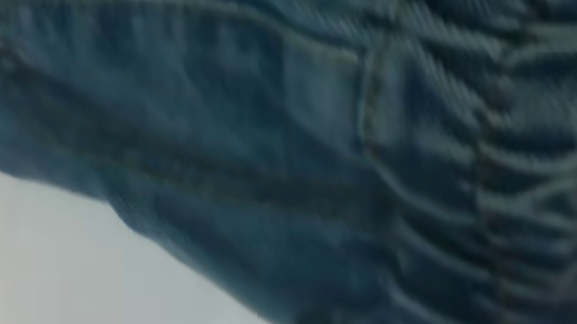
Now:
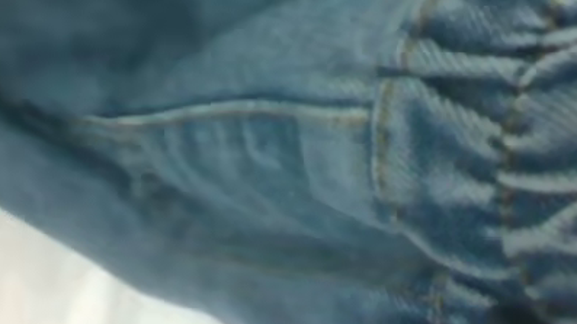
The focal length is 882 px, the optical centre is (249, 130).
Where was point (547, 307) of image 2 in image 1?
moved
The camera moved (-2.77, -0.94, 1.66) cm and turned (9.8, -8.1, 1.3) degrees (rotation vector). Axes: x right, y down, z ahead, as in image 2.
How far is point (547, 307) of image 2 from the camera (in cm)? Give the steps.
Same point in image 1: it moved, so can't triangulate
Depth by eye ≈ 12.1 cm
